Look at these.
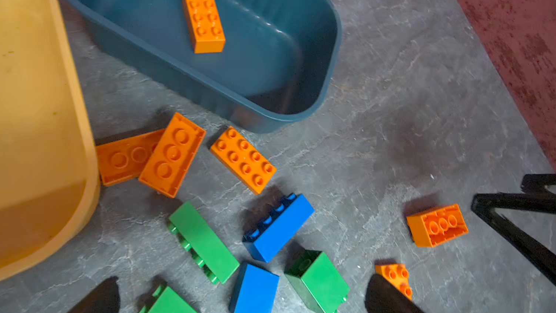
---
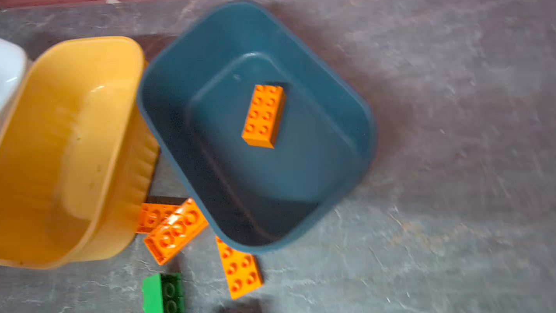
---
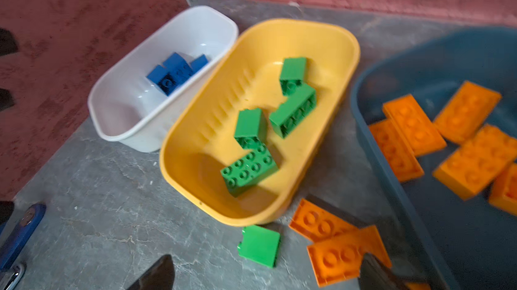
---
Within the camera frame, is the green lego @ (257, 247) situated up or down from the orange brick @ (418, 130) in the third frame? Down.
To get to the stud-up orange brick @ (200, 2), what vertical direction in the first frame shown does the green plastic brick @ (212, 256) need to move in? Up.
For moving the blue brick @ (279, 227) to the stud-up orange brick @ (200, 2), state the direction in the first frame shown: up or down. Up.
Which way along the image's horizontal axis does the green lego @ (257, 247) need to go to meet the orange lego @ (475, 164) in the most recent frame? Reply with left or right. Right.
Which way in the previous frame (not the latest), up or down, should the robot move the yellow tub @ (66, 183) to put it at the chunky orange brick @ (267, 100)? Up.
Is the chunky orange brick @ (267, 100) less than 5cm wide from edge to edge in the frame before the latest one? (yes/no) Yes.
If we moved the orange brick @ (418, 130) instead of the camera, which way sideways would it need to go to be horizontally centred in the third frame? Left.
